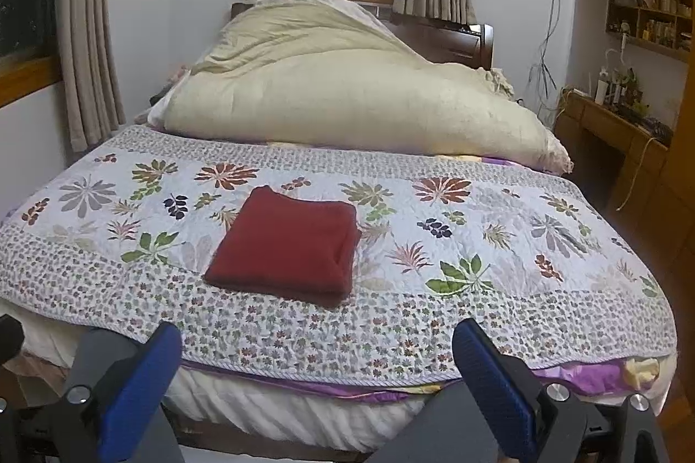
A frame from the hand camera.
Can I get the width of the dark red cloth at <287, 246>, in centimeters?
23.9cm
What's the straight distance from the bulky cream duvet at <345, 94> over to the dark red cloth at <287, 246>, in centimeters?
65.0cm
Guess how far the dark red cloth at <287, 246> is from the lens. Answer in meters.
0.573m
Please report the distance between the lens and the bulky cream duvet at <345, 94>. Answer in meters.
1.016m
